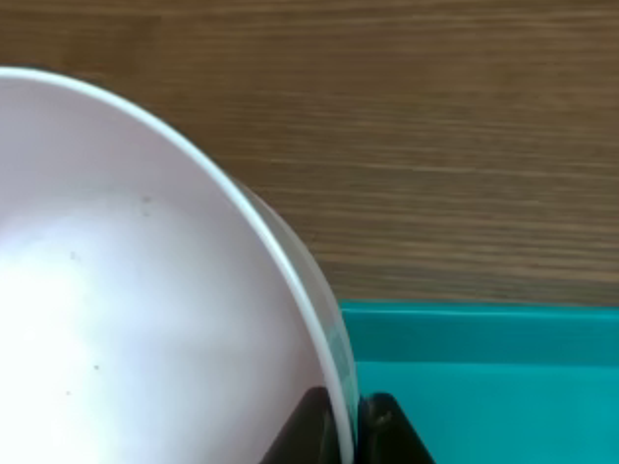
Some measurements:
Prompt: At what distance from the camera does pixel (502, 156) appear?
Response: approx. 9.8 inches

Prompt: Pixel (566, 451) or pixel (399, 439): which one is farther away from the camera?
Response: pixel (566, 451)

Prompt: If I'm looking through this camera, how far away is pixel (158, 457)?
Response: approx. 5.2 inches

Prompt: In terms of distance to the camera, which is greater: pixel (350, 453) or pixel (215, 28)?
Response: pixel (215, 28)

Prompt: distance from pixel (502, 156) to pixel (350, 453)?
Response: approx. 7.5 inches

